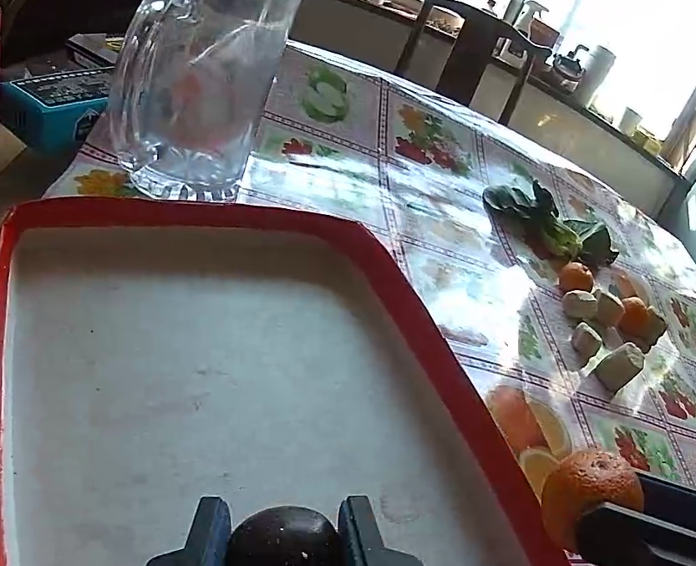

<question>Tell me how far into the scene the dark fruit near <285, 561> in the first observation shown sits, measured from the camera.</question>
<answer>Around 99 mm.</answer>
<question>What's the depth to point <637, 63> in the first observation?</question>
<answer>Around 1635 mm.</answer>
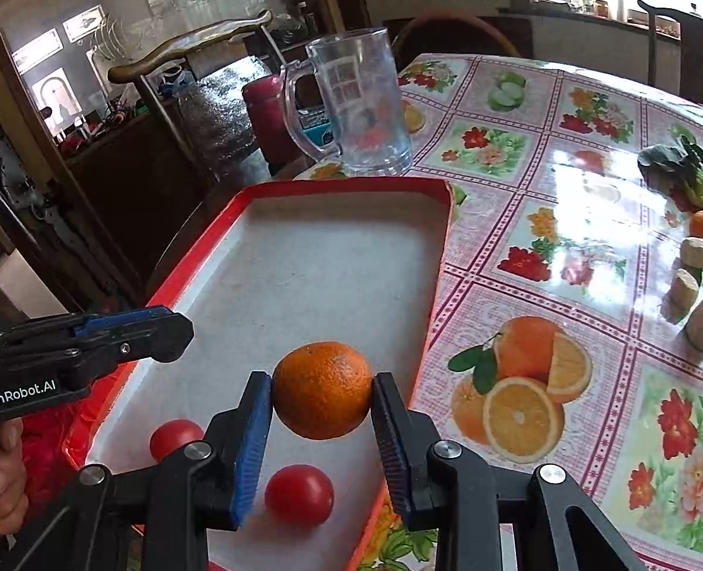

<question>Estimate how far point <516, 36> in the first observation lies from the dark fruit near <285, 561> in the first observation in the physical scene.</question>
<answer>Around 1700 mm.</answer>
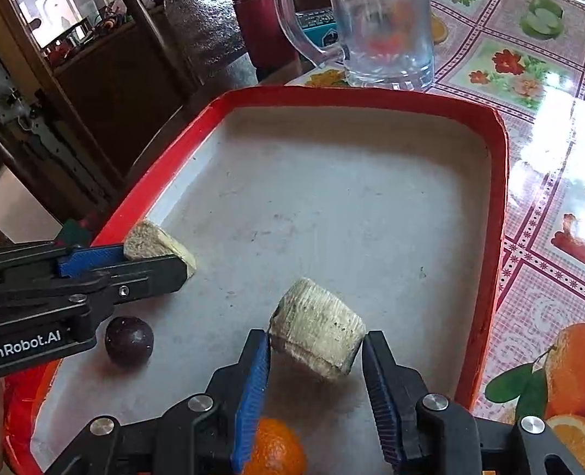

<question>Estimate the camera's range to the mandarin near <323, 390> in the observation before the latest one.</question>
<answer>Around 108 mm.</answer>
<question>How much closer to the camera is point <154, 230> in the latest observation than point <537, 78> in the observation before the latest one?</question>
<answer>216 mm.</answer>
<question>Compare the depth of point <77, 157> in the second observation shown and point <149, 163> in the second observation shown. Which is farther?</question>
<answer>Point <149, 163> in the second observation shown.</answer>
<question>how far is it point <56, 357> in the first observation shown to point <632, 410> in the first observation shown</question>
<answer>Around 388 mm.</answer>
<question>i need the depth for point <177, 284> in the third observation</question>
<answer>Around 163 mm.</answer>
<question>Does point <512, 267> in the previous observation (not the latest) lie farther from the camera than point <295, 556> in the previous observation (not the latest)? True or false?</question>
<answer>True.</answer>
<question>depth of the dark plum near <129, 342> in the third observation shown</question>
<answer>Around 144 mm.</answer>
